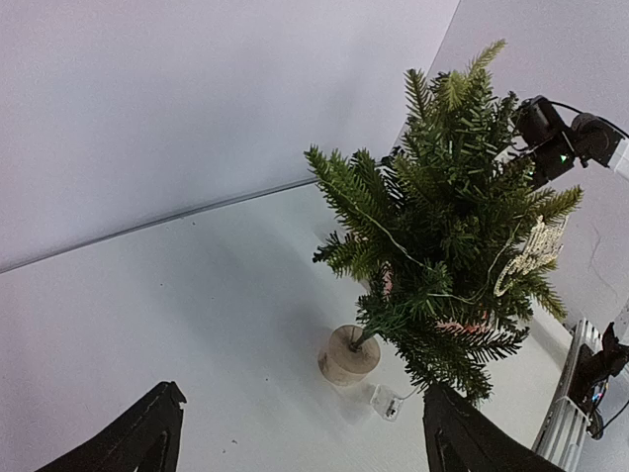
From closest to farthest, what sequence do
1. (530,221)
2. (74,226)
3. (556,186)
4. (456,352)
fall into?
(530,221), (456,352), (74,226), (556,186)

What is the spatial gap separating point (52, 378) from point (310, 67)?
0.63 metres

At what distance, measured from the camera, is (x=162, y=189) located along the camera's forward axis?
0.53m

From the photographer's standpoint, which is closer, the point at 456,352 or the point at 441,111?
the point at 441,111

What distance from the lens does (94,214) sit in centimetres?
45.6

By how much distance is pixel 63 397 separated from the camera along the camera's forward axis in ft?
0.97

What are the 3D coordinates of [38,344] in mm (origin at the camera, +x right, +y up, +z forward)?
(-361, -145, 321)

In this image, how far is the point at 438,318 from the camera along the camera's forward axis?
25.7cm

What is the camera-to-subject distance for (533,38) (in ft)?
1.89

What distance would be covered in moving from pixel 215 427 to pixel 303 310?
22.5 cm

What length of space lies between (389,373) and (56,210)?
55.7 centimetres

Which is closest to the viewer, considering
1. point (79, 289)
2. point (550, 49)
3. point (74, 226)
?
point (79, 289)

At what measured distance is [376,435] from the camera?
15.35 inches

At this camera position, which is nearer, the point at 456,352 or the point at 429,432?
the point at 429,432

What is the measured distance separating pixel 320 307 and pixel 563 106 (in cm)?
69.6

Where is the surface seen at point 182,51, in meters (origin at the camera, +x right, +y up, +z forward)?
(-0.178, 0.249, 0.386)

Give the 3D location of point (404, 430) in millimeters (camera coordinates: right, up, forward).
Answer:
(127, -271, 404)

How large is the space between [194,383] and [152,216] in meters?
0.31

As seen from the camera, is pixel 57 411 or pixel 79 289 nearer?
pixel 57 411

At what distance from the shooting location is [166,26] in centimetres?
34.3

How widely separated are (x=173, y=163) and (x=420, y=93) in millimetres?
424

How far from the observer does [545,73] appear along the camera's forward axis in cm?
59.1

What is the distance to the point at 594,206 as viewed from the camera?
603 millimetres
